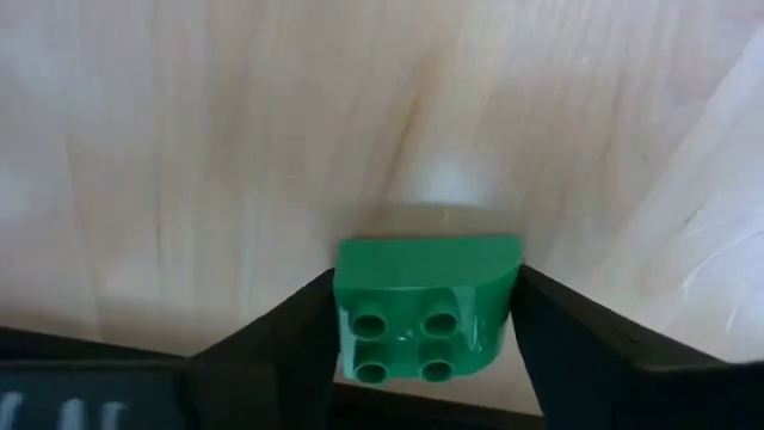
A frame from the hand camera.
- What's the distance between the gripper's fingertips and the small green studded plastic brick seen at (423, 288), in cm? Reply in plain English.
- The Euclidean distance from the gripper fingertips to the small green studded plastic brick seen at (423, 288) is 3.5 centimeters.
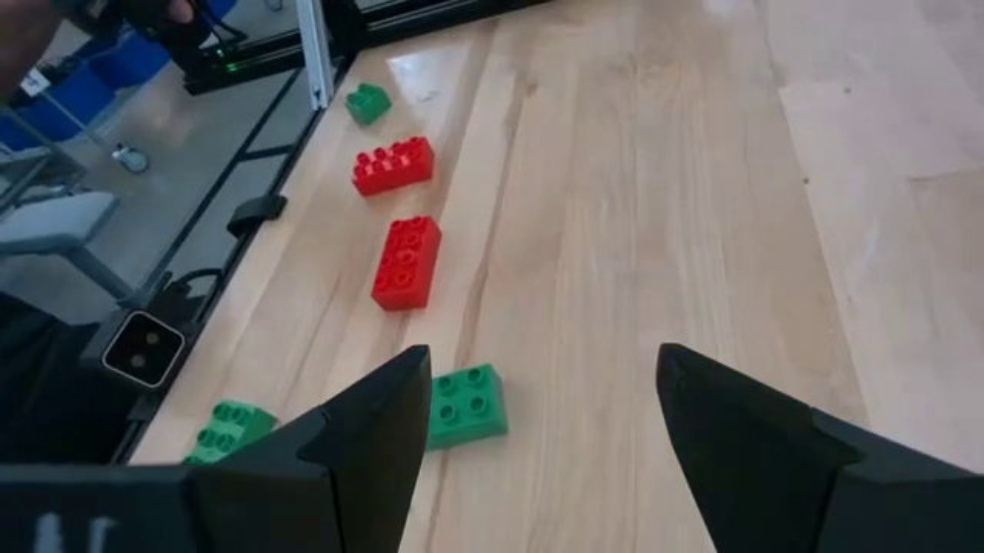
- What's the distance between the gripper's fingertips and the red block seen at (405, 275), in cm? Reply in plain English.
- The Euclidean distance from the gripper fingertips to the red block seen at (405, 275) is 21.6 centimeters.
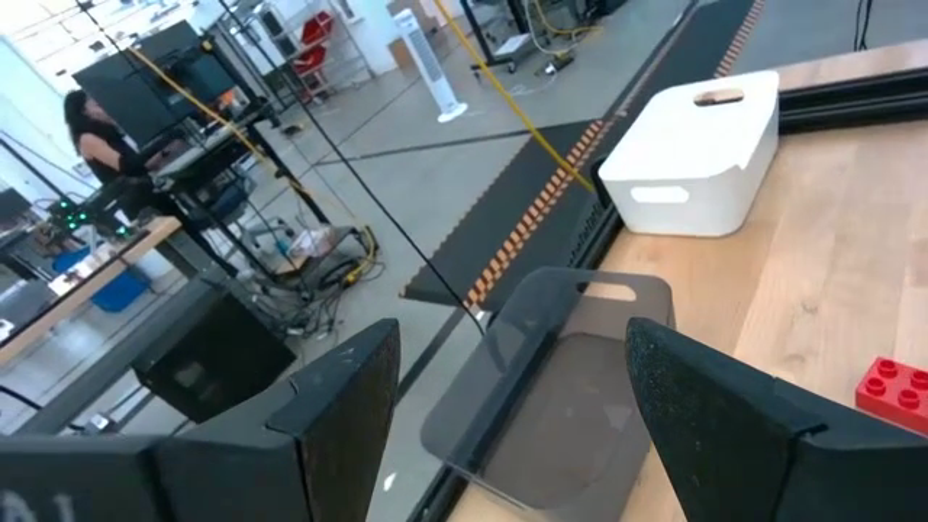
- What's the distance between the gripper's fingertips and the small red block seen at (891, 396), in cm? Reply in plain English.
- The Euclidean distance from the gripper fingertips to the small red block seen at (891, 396) is 30.8 centimeters.
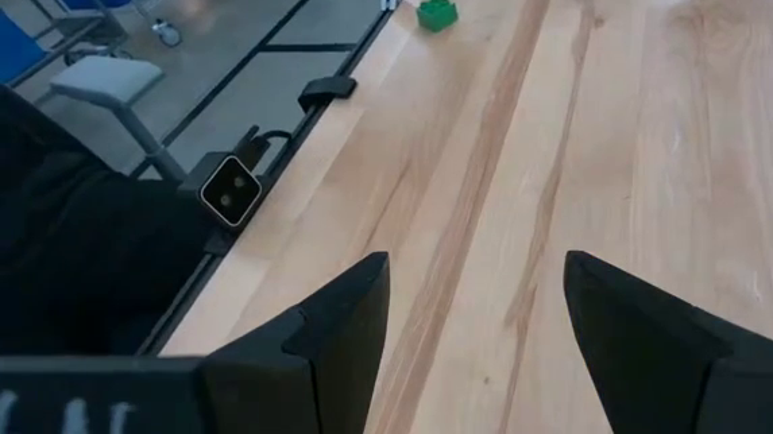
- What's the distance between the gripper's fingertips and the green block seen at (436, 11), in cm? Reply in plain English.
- The Euclidean distance from the gripper fingertips to the green block seen at (436, 11) is 41.0 centimeters.
